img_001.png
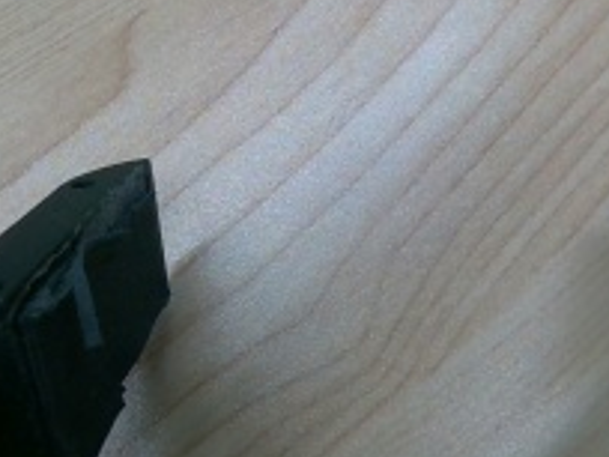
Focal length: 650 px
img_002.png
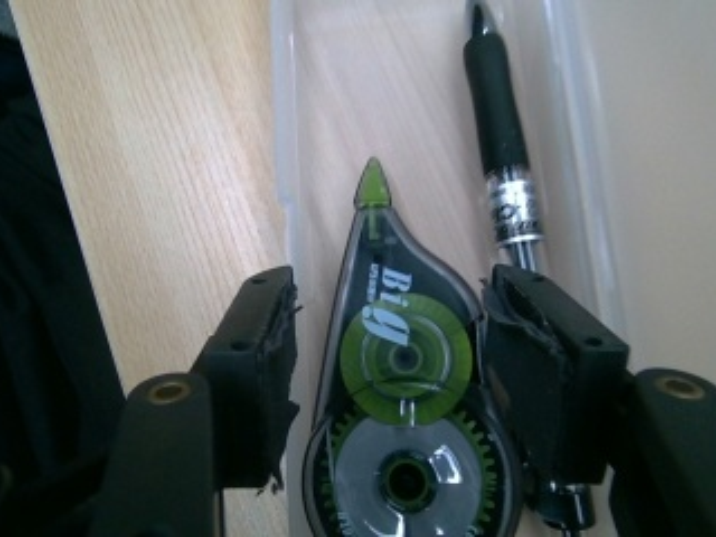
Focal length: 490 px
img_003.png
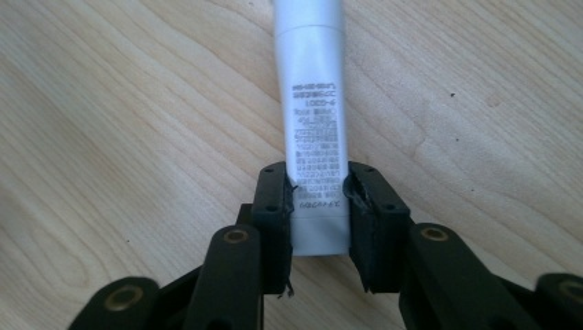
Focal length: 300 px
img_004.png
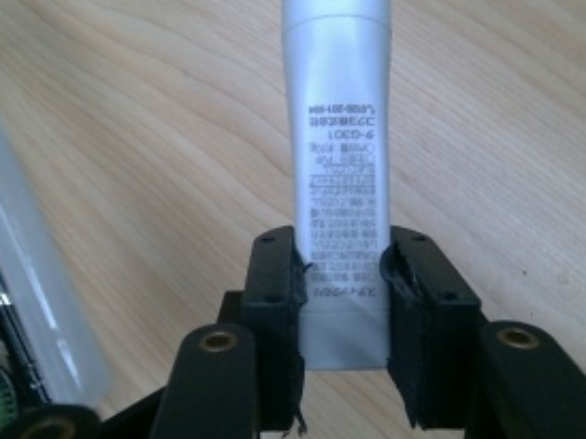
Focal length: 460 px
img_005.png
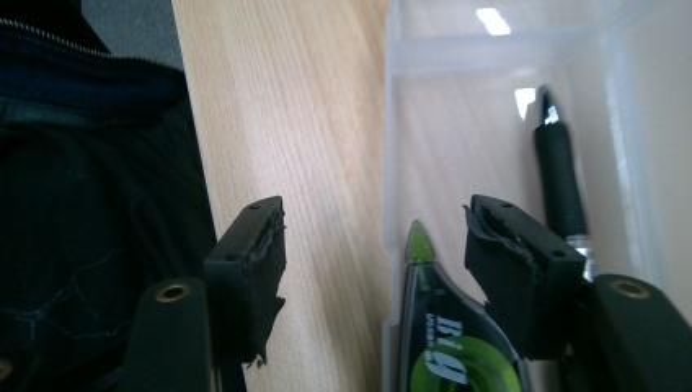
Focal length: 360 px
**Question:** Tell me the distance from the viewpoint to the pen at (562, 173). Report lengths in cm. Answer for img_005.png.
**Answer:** 11.5 cm

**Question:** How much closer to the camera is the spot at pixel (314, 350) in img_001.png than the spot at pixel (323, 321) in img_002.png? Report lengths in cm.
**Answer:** 3.3 cm

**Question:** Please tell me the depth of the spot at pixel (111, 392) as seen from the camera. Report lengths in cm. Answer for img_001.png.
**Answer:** 7.8 cm

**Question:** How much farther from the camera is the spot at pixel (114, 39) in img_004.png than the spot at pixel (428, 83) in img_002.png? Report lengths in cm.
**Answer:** 8.8 cm

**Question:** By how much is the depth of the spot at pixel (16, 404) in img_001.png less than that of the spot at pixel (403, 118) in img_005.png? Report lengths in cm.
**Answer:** 7.5 cm

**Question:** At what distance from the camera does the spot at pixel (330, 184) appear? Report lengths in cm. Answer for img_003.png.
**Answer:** 7.8 cm

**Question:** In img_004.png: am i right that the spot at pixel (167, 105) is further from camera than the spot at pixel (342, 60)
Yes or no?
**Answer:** yes

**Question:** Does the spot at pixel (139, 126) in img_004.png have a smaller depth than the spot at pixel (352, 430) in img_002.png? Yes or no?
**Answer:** no

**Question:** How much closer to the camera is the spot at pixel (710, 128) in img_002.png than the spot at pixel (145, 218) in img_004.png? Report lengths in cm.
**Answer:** 7.2 cm

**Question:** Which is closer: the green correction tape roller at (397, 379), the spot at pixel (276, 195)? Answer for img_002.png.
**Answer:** the green correction tape roller at (397, 379)

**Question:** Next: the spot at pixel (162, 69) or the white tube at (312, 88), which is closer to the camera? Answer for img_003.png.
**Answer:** the white tube at (312, 88)

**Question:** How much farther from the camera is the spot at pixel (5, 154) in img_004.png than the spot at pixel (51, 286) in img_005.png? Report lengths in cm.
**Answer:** 7.6 cm

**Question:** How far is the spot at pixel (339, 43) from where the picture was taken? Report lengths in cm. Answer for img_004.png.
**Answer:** 8.9 cm

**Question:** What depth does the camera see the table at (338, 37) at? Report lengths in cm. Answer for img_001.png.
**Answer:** 12.1 cm

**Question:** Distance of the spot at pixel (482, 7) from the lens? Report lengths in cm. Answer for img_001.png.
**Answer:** 12.1 cm

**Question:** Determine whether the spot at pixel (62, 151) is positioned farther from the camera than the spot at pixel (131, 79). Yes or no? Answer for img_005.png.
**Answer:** no

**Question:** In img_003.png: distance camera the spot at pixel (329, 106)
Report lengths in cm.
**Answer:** 7.6 cm

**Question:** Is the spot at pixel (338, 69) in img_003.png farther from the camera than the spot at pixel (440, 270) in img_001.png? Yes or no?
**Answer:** no

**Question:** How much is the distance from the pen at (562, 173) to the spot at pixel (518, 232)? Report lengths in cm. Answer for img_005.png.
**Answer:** 5.5 cm

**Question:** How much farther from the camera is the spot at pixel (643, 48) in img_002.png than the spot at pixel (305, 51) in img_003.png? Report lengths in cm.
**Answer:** 6.2 cm

